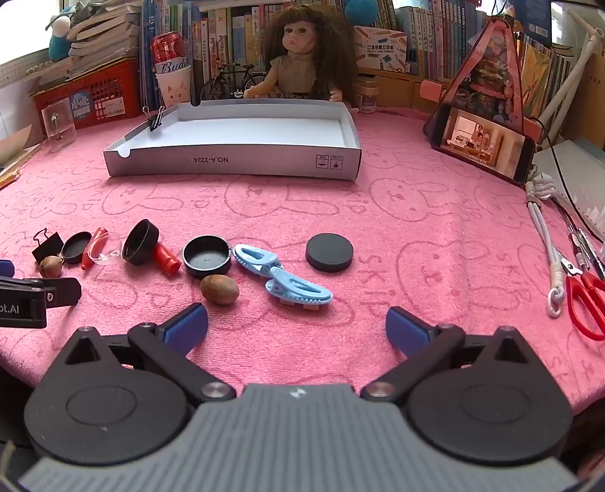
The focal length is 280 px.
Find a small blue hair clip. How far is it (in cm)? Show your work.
Position in the image: (284, 286)
Opposite edges: (270, 279), (322, 304)
Span in pixels = √((322 - 270)² + (304 - 279)²) = 58 px
Physical span ≈ 3.3 cm
Distance = focal length × physical span / span in pixels = 280 × 3.3 / 58 = 15.9 cm
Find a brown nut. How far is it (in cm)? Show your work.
Position in the image: (219, 289)
Opposite edges: (219, 274), (219, 304)
Span in pixels = 304 - 274 = 30 px
Physical span ≈ 1.7 cm
Distance = focal length × physical span / span in pixels = 280 × 1.7 / 30 = 15.9 cm
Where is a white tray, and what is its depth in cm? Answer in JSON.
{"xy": [225, 130], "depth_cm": 39.5}
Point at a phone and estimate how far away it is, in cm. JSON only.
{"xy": [461, 134], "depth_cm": 35.5}
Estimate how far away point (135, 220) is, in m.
0.223
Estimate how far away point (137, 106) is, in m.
0.533
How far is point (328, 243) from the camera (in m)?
0.199
